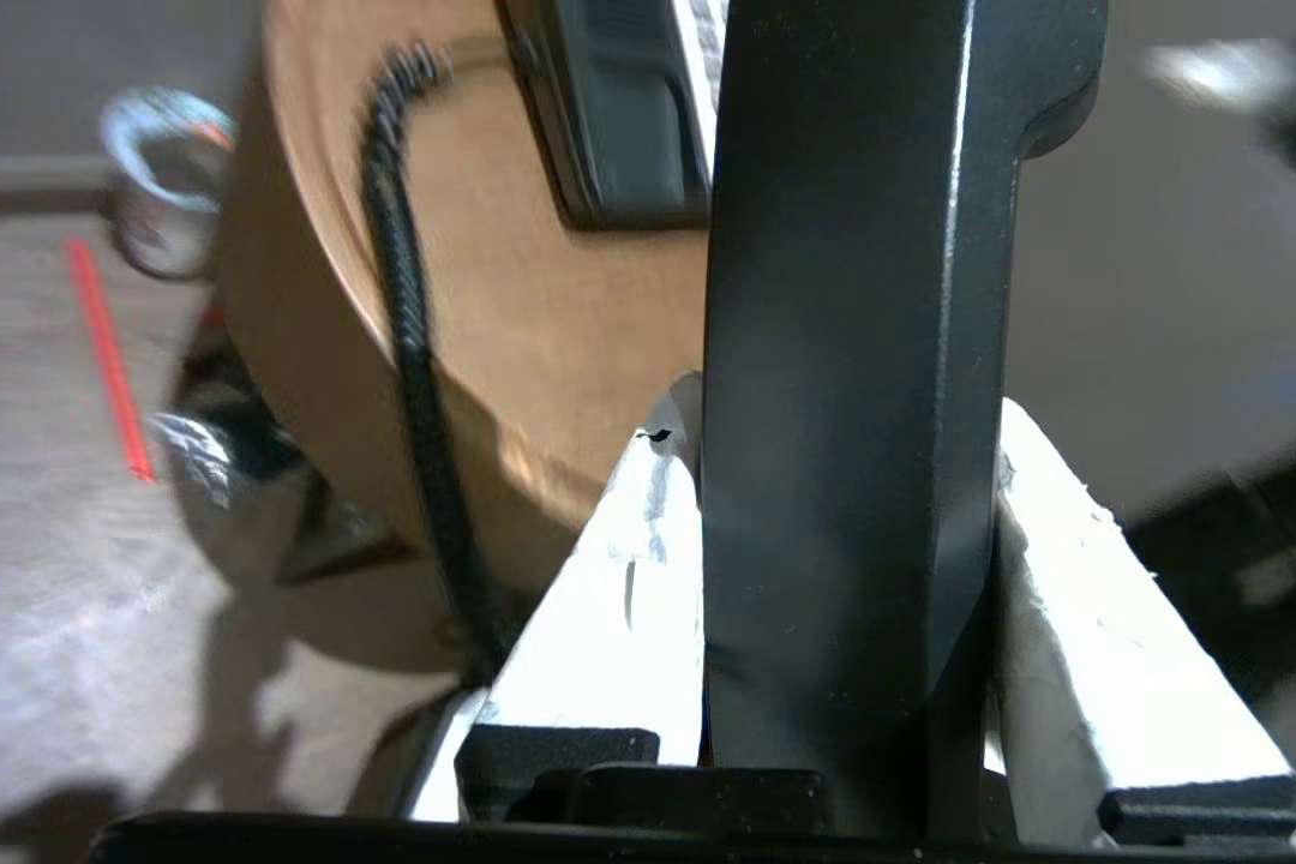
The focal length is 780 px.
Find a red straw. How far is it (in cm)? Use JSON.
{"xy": [81, 259], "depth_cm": 71.0}
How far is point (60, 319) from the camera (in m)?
0.692
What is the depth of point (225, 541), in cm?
72.6
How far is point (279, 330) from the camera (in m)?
0.326
